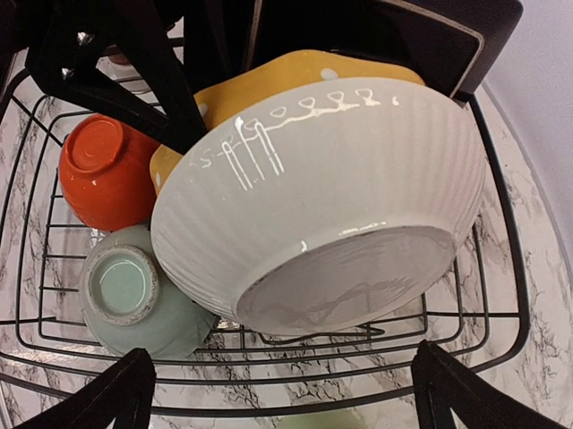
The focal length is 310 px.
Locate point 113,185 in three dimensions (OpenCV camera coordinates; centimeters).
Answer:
(-13.5, -2.2, 22.4)

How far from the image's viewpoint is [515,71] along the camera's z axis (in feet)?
1.090

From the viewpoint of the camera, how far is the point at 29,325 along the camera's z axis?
228mm

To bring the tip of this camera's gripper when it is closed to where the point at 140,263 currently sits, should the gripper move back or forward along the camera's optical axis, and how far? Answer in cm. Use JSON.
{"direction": "forward", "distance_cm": 8.9}

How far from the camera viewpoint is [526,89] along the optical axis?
12.74 inches

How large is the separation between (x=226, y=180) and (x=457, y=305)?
0.907 feet

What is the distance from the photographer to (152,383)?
90 millimetres

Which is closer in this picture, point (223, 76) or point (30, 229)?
point (223, 76)

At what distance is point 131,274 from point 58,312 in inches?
5.65

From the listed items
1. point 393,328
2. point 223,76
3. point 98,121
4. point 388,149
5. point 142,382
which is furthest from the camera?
point 393,328

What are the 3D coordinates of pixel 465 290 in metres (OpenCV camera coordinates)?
(0.191, 0.080, 0.272)

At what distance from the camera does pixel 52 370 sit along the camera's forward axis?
21.7cm

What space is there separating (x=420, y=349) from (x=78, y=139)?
0.277m

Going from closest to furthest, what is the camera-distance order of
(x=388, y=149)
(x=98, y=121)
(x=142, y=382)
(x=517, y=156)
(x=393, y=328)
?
(x=142, y=382) < (x=388, y=149) < (x=98, y=121) < (x=393, y=328) < (x=517, y=156)

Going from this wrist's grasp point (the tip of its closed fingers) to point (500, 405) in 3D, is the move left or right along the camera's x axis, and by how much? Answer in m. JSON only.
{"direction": "right", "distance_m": 0.051}

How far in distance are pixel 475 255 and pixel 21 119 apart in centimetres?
58.5

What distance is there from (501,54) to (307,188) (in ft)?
1.539

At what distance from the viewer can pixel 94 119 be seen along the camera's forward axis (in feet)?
0.729

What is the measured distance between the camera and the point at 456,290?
0.272m

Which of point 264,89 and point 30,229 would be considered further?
point 30,229

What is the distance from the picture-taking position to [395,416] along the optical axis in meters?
0.230

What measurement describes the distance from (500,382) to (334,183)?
327 mm

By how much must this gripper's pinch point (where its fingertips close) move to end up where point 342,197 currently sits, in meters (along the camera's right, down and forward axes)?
(0.019, -0.056, 0.010)

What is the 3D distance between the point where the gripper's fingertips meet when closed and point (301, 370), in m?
0.171

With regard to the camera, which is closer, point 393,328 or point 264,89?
point 264,89

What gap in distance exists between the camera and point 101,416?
2.27 inches

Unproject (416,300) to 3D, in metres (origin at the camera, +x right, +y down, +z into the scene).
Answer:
(0.130, 0.084, 0.266)
